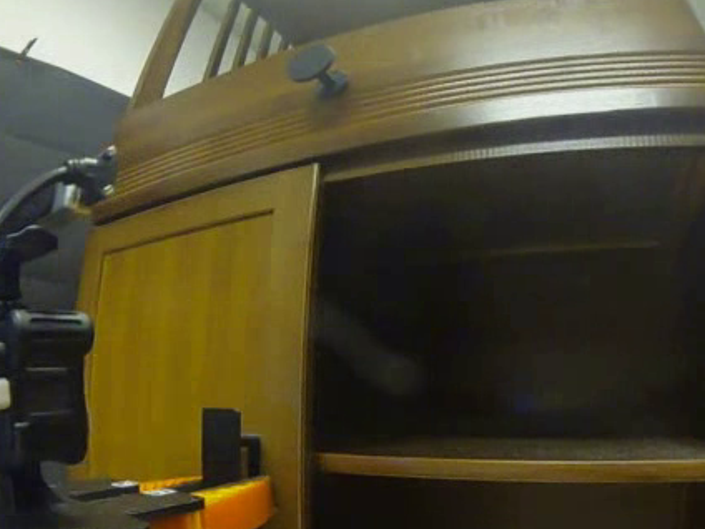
**Question:** Estimate how far from the lens pixel [142, 108] is. Give it in cm.
**Answer:** 41 centimeters

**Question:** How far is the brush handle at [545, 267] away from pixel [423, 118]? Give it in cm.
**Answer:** no brush handle visible

